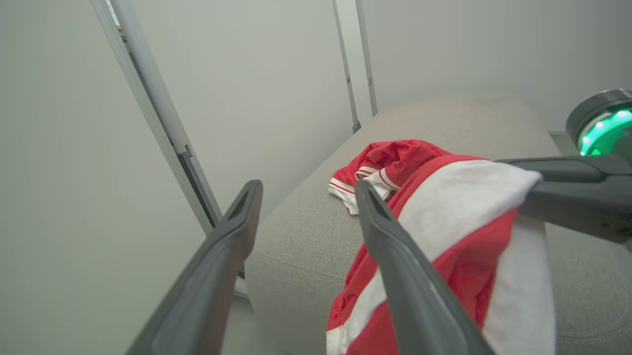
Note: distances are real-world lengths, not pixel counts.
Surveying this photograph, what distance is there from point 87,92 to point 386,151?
0.569 metres

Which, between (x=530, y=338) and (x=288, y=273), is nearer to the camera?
(x=530, y=338)

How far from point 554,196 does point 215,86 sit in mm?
745

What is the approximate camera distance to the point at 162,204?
57.2cm

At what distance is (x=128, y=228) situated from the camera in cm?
50.8

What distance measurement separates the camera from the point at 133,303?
51.4cm

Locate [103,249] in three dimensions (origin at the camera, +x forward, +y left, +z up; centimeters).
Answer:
(47.0, 43.2, -16.3)

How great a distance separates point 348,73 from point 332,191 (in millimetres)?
1146

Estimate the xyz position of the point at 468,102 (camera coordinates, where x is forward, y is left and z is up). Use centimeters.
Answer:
(80.3, -51.3, 22.7)

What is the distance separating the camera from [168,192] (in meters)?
0.582

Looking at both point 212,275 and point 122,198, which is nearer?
point 212,275

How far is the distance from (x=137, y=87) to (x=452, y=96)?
100.9cm

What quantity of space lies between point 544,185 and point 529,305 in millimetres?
54

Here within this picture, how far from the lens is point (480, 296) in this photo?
10.8 centimetres

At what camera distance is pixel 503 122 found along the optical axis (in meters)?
0.597

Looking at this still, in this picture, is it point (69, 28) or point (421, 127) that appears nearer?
point (69, 28)

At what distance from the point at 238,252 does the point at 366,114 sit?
154.5cm

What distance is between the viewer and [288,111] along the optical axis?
96.2 cm

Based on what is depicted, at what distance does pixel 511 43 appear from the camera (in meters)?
0.896

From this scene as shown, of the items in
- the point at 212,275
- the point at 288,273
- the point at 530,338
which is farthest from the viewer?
the point at 288,273

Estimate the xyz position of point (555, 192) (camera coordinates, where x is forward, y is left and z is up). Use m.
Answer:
(0.101, -0.105, -0.010)

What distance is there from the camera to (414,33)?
1.119 metres

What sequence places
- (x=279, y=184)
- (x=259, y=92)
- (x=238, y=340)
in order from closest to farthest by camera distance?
(x=238, y=340) → (x=259, y=92) → (x=279, y=184)
